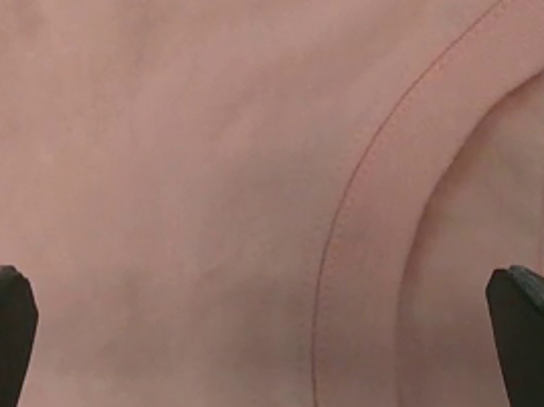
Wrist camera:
Prompt: Tell me if the spot at (340, 252) is nearer to the camera than 80 mm.
Response: no

Prompt: Can you estimate how far the spot at (417, 146) is from the spot at (316, 397)? Tell me briefly.
Response: The distance separating the spot at (316, 397) and the spot at (417, 146) is roughly 68 mm.

Prompt: Distance between the spot at (340, 252) and the spot at (142, 86) please
Tell me briefly.
Response: Straight-line distance, the spot at (340, 252) to the spot at (142, 86): 68 mm.

Prompt: What's the distance from my viewpoint to the spot at (142, 86)? Tell me briefly.
Response: In camera coordinates, the spot at (142, 86) has a depth of 210 mm.

